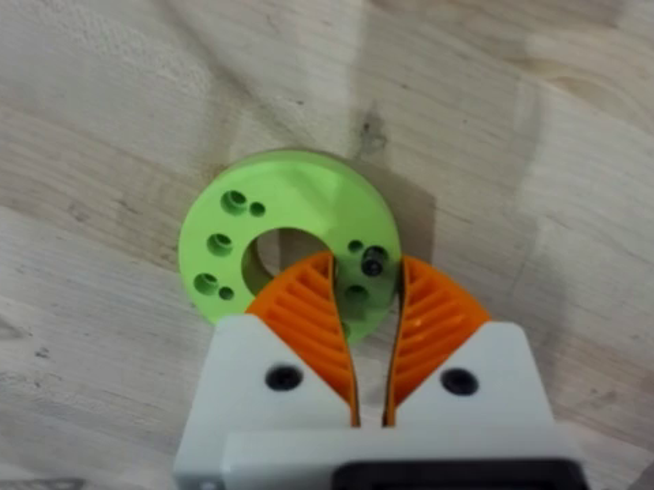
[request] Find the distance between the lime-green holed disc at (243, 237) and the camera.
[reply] ~18.7 centimeters
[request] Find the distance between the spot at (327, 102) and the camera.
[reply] ~18.7 centimeters
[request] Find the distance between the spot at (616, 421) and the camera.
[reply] ~25.2 centimeters
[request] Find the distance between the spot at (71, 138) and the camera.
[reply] ~20.0 centimeters
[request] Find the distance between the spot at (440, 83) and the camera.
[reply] ~18.1 centimeters
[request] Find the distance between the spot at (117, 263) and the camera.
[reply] ~22.5 centimeters
